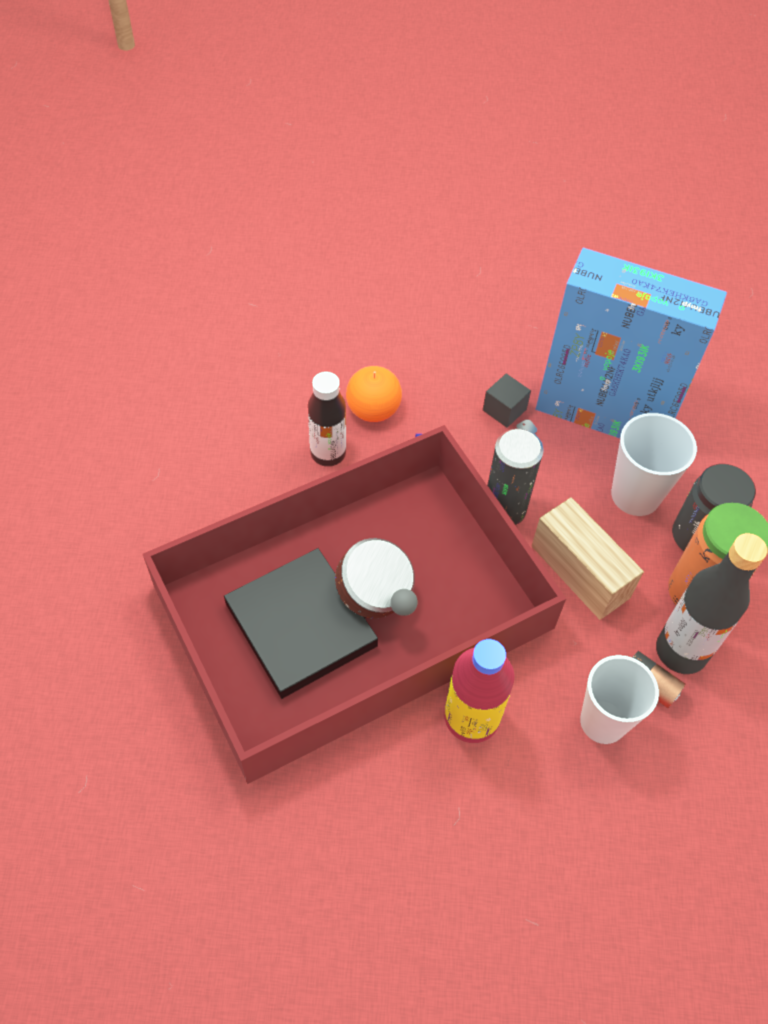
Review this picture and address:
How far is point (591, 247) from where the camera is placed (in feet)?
4.860

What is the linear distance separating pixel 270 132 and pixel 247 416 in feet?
1.815

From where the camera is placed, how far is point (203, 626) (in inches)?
45.06

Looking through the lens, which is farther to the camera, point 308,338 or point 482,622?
point 308,338

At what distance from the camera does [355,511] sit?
1230 mm

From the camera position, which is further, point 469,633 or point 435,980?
point 469,633

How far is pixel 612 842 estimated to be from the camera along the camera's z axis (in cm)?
103.4

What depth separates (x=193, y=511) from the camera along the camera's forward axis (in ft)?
4.026

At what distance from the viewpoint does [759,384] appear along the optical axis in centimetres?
135.5

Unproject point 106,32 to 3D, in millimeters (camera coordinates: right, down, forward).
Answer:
(-466, -806, 1718)

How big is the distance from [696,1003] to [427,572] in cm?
51.4

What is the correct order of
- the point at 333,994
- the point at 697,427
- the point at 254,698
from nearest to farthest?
the point at 333,994 → the point at 254,698 → the point at 697,427

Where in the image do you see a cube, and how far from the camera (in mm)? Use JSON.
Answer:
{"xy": [506, 400], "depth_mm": 1277}

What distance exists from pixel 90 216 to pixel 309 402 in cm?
54.3

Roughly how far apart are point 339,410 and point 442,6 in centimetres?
98.3

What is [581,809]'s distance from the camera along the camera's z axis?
1.051 metres

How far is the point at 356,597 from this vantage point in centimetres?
110.1

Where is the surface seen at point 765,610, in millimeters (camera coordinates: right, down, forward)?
(440, 113, 1178)
